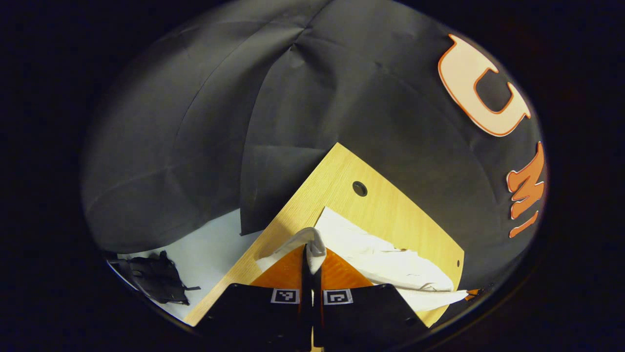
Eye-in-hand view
**Question:** How far away from the viewer does the surface at <294, 294> sit, in centimeters? A rough figure will do. Answer in JSON.
**Answer:** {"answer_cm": 6}

**Question:** What's the length of the vector from the surface at <309, 140> to the surface at <348, 70>, in centimeters? A rough figure will do. Answer in JSON.
**Answer:** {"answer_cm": 29}

**Question:** The surface at <373, 110> is how far from the camera, in centimeters? A rough figure will do. Answer in JSON.
**Answer:** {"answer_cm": 40}

**Question:** Is the surface at <427, 121> nearer to the camera than the surface at <309, 140>, or the other way round? Answer in JSON.
**Answer:** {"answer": "surface at <427, 121>"}

